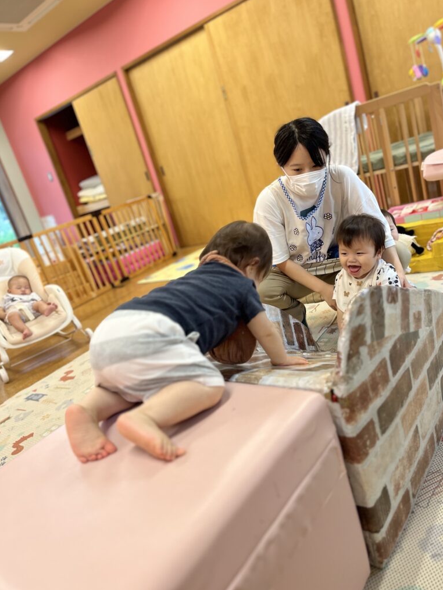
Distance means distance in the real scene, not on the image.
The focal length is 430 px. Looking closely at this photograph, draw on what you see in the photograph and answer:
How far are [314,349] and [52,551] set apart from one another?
3.85 ft

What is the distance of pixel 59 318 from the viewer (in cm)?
299

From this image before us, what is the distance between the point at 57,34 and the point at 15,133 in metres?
1.89

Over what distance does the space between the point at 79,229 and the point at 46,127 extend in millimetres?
2081

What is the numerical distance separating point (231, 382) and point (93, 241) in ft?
13.2

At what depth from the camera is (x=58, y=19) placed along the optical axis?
4.70m

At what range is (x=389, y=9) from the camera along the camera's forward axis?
3317 millimetres

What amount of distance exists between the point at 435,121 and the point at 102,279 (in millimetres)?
3549

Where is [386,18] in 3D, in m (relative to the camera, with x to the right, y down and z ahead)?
(1.28, -2.14, 3.36)

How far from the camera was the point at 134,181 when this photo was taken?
552cm

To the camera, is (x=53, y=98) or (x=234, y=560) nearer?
(x=234, y=560)

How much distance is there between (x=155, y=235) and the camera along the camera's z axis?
17.3ft

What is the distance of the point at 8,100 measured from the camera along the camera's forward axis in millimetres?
6268

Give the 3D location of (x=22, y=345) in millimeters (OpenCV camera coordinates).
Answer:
(-1294, 329, 2820)

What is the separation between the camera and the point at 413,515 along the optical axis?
1.01m

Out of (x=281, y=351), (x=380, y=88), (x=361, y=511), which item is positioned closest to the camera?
(x=361, y=511)

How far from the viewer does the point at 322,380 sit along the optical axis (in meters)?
0.82

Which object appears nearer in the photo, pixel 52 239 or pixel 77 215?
pixel 52 239

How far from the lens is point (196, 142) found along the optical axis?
15.8ft

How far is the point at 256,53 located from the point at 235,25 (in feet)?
1.08

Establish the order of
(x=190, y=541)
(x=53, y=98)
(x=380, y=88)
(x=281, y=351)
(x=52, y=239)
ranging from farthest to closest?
(x=53, y=98)
(x=52, y=239)
(x=380, y=88)
(x=281, y=351)
(x=190, y=541)

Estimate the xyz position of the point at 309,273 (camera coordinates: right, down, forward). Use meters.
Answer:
(0.36, -0.09, 1.79)
